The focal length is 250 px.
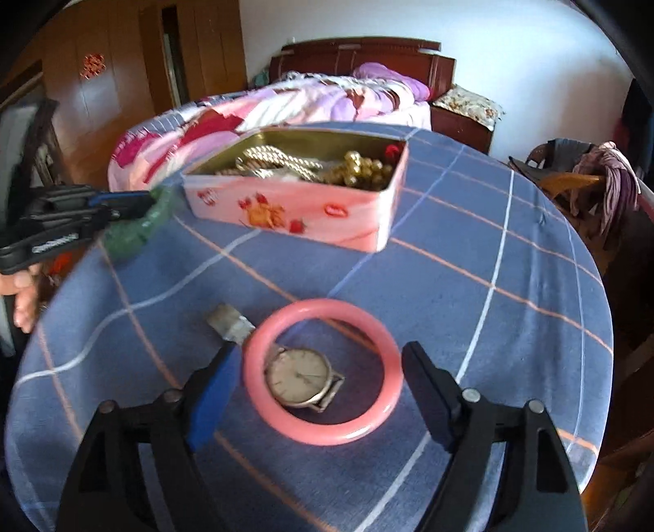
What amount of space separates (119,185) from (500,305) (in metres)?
1.889

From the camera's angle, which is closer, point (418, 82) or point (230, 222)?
point (230, 222)

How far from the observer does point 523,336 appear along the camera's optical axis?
118 mm

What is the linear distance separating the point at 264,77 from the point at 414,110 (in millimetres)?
2061

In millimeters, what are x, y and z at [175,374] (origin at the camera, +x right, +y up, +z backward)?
(-80, -53, -116)

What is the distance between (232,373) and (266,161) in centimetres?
24.2

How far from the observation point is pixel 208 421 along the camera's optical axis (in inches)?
2.74

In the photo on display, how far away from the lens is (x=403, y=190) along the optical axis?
0.789ft

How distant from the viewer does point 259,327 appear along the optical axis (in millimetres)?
124

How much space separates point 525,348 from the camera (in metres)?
0.112

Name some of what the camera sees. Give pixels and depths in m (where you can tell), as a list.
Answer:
- silver wristwatch (299, 375): 0.111 m
- blue checked cloth (470, 266): 0.165 m
- pink bangle (323, 436)
- green bangle (135, 237)

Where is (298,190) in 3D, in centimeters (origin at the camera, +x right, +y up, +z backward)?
(-1.4, 6.0, -16.4)

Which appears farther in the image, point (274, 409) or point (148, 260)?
point (148, 260)

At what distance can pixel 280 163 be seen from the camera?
26.0 cm

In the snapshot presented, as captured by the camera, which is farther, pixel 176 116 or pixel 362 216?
pixel 176 116

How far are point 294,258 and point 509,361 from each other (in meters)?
0.160

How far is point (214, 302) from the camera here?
0.508 feet

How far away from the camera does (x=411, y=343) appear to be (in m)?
0.102
